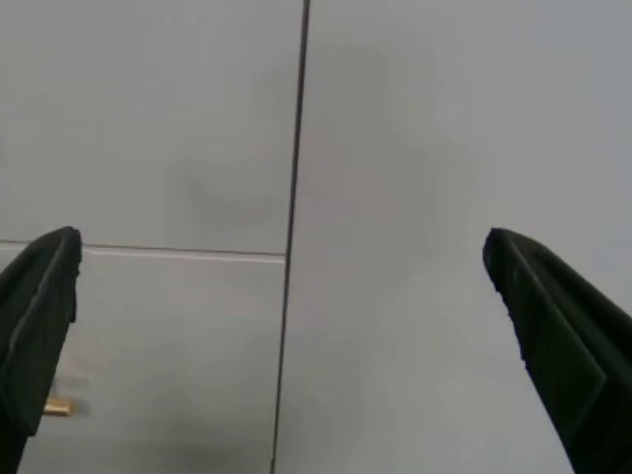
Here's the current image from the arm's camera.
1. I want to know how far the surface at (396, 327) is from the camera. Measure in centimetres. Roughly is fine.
33 centimetres
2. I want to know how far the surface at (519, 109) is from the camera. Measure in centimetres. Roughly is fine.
23 centimetres
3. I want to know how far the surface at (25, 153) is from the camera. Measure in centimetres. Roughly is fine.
22 centimetres
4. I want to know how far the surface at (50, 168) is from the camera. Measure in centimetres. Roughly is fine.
23 centimetres
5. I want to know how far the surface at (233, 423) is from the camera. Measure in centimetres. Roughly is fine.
39 centimetres
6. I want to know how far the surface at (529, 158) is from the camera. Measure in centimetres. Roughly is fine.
25 centimetres
